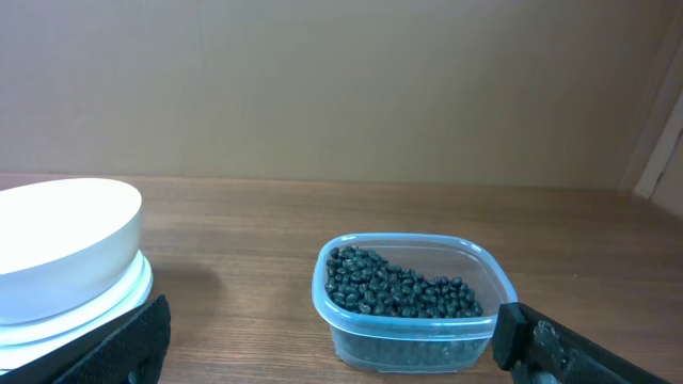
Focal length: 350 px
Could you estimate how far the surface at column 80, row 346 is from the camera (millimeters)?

roughly 66 millimeters

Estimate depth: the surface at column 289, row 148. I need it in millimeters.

roughly 613 millimeters

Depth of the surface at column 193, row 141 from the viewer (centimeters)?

roughly 60.9 centimeters

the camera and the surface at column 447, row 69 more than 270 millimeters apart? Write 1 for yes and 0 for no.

1

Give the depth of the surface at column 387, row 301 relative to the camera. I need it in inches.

roughly 10.9 inches

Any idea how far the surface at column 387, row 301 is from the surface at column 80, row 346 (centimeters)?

roughly 23.5 centimeters

